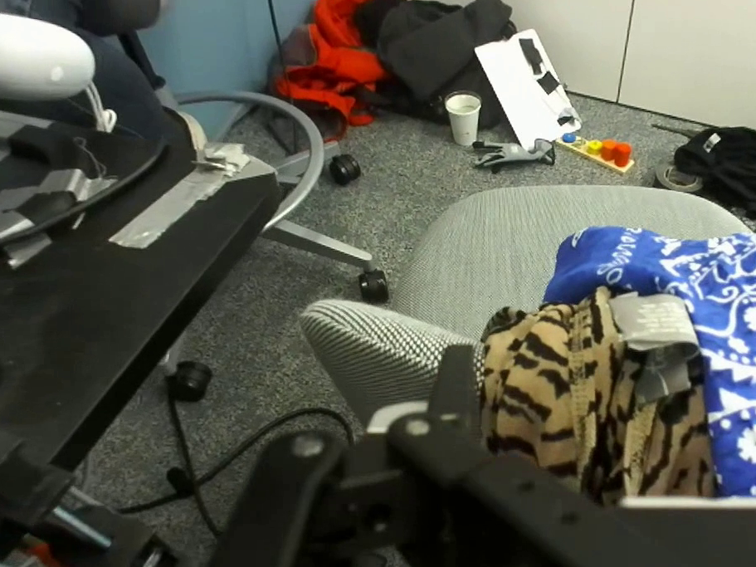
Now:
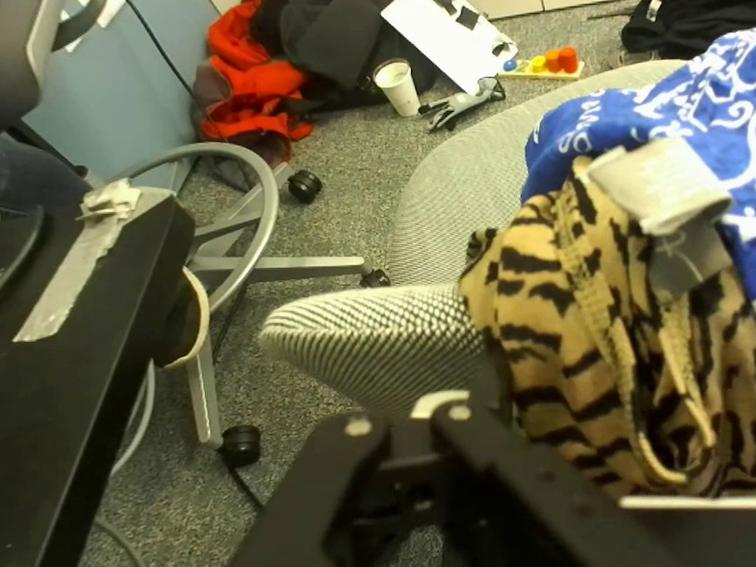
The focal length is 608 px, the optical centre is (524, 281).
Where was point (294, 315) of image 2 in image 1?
[345, 314]
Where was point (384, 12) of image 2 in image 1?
[478, 49]
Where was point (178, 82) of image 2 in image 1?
[272, 33]
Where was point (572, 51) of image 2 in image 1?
[627, 148]
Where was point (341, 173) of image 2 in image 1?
[382, 170]
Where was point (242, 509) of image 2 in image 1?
[166, 440]
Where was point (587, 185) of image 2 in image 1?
[603, 314]
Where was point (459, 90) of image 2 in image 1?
[515, 142]
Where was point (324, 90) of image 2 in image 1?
[396, 92]
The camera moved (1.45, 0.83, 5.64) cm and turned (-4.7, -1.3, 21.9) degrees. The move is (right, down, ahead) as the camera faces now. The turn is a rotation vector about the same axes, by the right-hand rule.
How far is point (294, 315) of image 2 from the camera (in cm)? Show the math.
In image 1: (345, 314)
Lens distortion: small
Without the rotation = (345, 314) rotated by (4.7, 1.3, -21.9) degrees = (376, 326)
Disparity in x = 376 − 294 = 82 px
Pixels from centre = 376 − 524 = -148 px
Depth = (focal length × move right − pixels from centre × move ahead) ÷ disparity = (608 × 1.45 − (-148) × 5.64) ÷ 82 = (881.6 − (-834.72)) ÷ 82 = 1716.32 ÷ 82 = 20.9 cm
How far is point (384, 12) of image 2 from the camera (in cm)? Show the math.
In image 1: (478, 49)
Lens distortion: small
Without the rotation = (478, 49) rotated by (4.7, 1.3, -21.9) degrees = (395, 25)
Disparity in y = 25 − 12 = 13 px
Pixels from centre = 25 − 281 = -256 px
Depth = (focal length × move down − pixels from centre × move ahead) ÷ disparity = (608 × 0.83 − (-256) × 5.64) ÷ 13 = (504.64 − (-1443.84)) ÷ 13 = 1948.48 ÷ 13 = 149.9 cm
